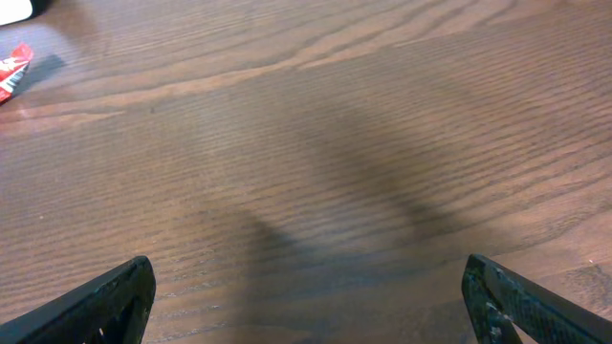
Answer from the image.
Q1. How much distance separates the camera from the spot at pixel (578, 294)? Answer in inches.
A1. About 5.4 inches

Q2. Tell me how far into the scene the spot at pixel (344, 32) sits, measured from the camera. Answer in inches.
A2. About 10.2 inches

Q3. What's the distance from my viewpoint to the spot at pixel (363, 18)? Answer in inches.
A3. About 10.5 inches

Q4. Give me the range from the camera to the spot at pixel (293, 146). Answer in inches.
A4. About 8.0 inches

